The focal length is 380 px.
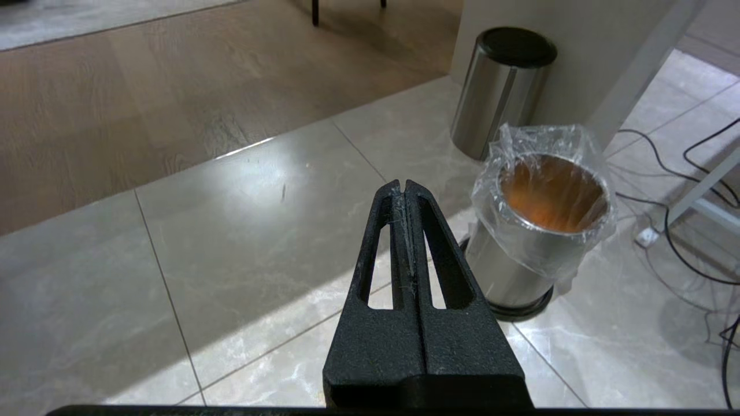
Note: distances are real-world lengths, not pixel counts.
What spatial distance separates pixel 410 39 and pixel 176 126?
3.330 ft

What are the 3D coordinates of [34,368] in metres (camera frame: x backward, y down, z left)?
(-0.728, 0.301, 0.655)

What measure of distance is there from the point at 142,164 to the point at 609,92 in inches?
50.40

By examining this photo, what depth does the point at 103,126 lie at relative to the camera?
1.20 m

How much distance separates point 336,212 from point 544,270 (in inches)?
21.35

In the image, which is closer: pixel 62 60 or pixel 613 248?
pixel 613 248

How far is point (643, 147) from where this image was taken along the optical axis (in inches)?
47.07

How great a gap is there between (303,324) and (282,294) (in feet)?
0.29

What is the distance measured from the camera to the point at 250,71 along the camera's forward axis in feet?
4.68

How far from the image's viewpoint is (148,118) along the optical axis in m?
1.23

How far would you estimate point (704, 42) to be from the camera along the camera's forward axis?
1.53m

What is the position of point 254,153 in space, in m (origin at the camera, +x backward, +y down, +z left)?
(-1.134, -0.180, 0.352)

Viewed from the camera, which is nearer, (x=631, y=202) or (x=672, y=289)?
(x=672, y=289)

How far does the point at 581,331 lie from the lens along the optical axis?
0.81 meters

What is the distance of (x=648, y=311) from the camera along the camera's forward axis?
2.760 ft

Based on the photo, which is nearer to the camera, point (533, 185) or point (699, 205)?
point (533, 185)

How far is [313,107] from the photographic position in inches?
50.95

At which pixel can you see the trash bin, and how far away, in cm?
[544, 231], 58.4 cm
